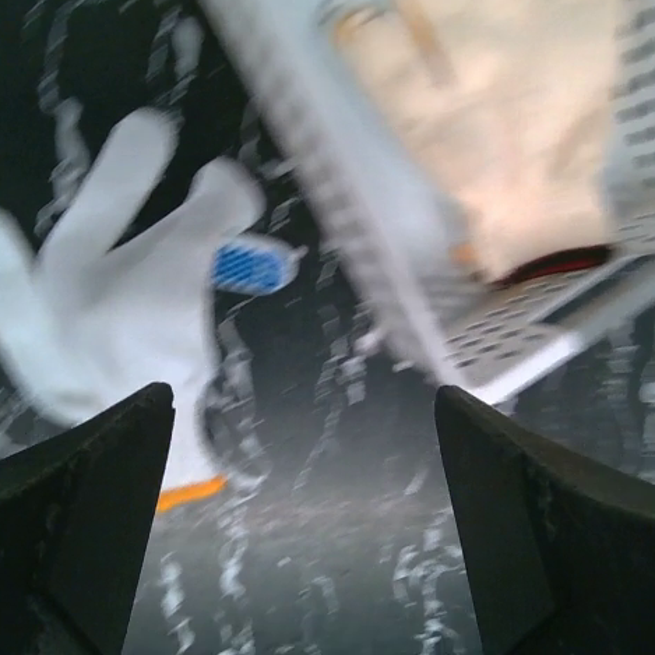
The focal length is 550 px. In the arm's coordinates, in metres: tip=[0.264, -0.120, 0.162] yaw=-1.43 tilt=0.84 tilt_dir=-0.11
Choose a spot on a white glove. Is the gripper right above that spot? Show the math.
White glove: at (88, 321)
Going straight down, the gripper lands at: (229, 344)
Offset right in the image ≈ -0.068 m
Offset up in the image ≈ 0.015 m
Image right, in the arm's axes = (cos(yaw), sin(yaw)) = (cos(-1.43), sin(-1.43)) = (0.140, -0.990)
Image up, in the arm's axes = (-sin(yaw), cos(yaw)) = (0.990, 0.140)
Move = offset right × image right + offset up × image up = -0.068 × (0.140, -0.990) + 0.015 × (0.990, 0.140) = (0.005, 0.069) m
Target = tip + move = (0.264, -0.120) + (0.005, 0.069) = (0.269, -0.051) m
Distance to move = √(0.005² + 0.069²) = 0.069 m
Lined up (within 0.02 m)? 0.069 ≥ 0.02, so no
